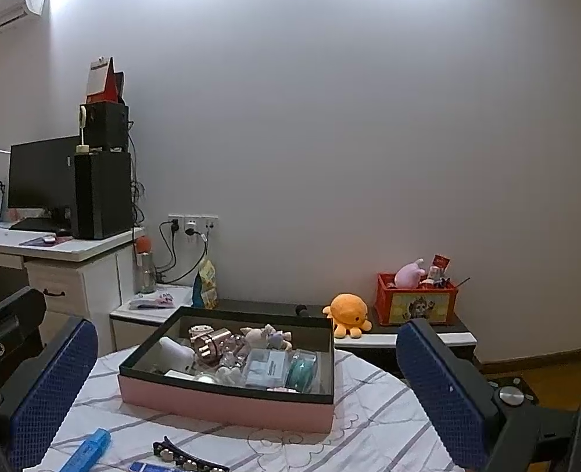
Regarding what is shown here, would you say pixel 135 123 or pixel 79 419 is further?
pixel 135 123

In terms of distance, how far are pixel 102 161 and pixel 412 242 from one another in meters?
1.367

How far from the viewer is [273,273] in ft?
5.277

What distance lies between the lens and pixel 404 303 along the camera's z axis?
1368 mm

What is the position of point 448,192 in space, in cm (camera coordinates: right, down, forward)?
(71.2, -18.5, 149.1)

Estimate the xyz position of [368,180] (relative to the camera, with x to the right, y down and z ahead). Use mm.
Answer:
(337, -233, 1508)

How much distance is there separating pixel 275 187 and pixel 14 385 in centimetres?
150.0

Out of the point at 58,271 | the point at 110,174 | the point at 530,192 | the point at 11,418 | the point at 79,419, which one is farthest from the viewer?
the point at 530,192

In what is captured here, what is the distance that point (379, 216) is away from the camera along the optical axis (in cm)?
153.2

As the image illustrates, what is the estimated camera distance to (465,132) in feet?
4.719

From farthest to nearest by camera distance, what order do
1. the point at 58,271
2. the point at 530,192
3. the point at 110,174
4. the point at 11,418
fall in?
the point at 530,192
the point at 110,174
the point at 58,271
the point at 11,418

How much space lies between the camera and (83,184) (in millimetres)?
1252

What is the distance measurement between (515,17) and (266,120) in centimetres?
142.0

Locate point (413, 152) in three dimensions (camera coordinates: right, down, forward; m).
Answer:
(0.546, -0.356, 1.473)

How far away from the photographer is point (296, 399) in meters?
0.385

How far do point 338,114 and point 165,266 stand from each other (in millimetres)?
1053

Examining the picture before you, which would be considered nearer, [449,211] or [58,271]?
[58,271]

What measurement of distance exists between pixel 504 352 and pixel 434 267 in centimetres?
70.4

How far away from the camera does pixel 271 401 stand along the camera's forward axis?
0.389 m

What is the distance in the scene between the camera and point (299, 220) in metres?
1.559

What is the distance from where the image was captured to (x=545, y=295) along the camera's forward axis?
1532mm

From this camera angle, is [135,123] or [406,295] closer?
[406,295]

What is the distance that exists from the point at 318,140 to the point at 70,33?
1501 millimetres
